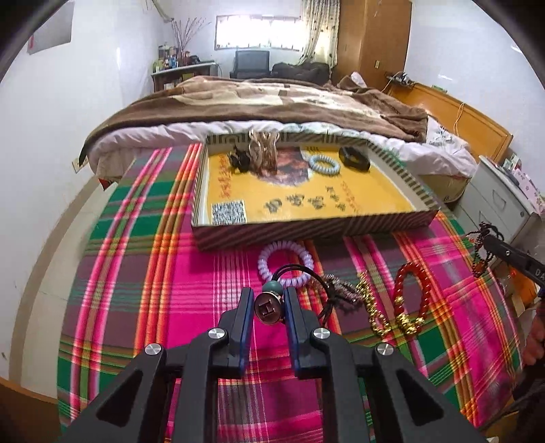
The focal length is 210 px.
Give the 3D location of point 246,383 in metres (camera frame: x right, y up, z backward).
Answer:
(-0.017, -0.103, -0.124)

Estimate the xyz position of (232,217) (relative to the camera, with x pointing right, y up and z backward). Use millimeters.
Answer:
(-42, 24, -232)

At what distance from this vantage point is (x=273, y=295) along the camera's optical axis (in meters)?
0.115

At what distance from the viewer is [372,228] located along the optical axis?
224 mm

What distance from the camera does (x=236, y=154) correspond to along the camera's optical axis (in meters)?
0.301

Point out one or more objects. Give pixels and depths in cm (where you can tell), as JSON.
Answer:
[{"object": "glossy red bead bracelet", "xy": [410, 293]}, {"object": "round metal charm", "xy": [267, 307], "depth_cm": 11.5}, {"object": "plaid-covered worktop", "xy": [136, 273], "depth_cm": 17.6}, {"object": "gold chain", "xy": [373, 308]}, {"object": "lilac coil band", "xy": [285, 262]}, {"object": "blue coil band", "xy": [324, 164]}]

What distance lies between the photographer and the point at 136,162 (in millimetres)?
326

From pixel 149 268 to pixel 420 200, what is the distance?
37.8 cm

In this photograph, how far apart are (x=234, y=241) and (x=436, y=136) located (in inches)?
52.41

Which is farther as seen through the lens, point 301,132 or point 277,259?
point 301,132

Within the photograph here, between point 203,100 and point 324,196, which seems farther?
point 203,100

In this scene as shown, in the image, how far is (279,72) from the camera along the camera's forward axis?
1856 millimetres

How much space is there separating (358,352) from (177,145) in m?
0.694

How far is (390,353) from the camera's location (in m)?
0.062

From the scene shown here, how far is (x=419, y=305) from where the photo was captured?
168 mm

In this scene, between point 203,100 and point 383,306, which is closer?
point 383,306

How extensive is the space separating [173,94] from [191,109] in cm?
29.7

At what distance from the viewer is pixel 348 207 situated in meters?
0.257
